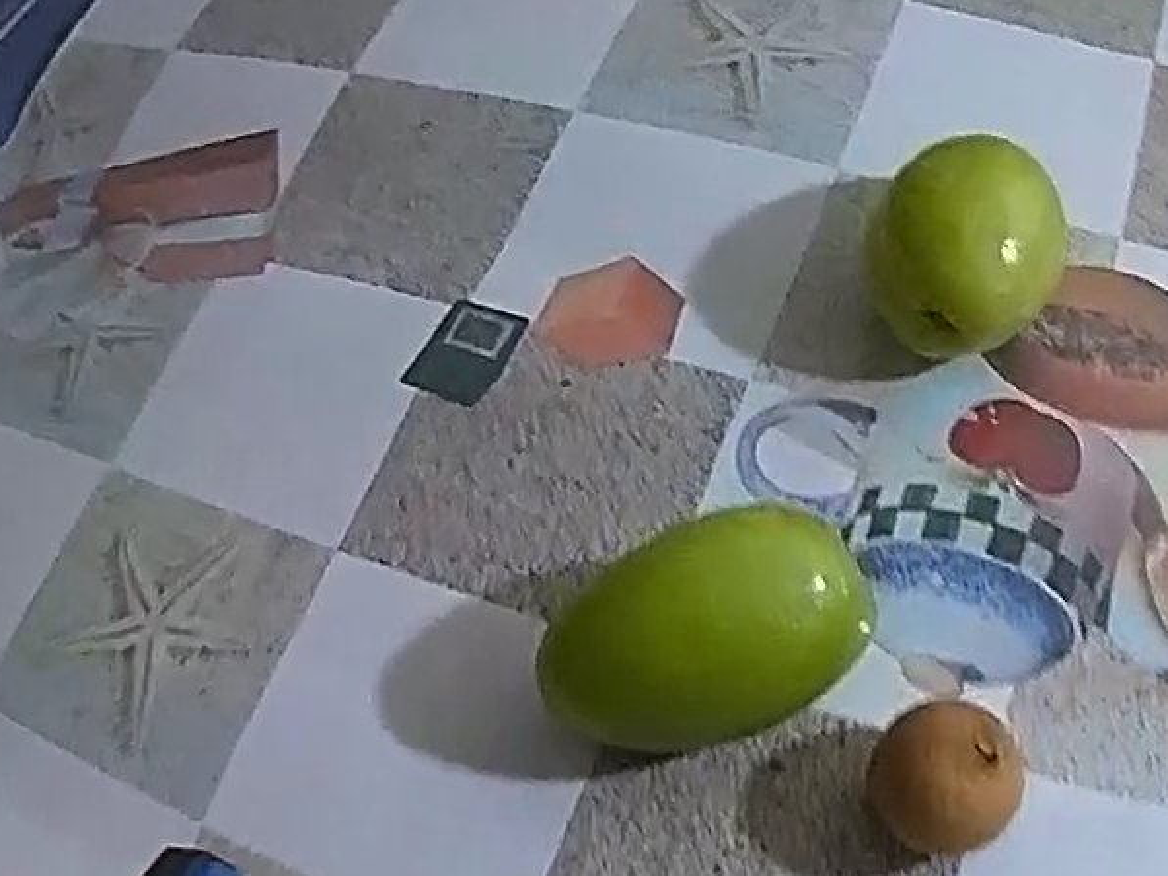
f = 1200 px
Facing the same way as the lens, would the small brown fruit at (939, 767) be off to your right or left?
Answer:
right
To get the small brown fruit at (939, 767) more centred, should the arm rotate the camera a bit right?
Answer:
yes
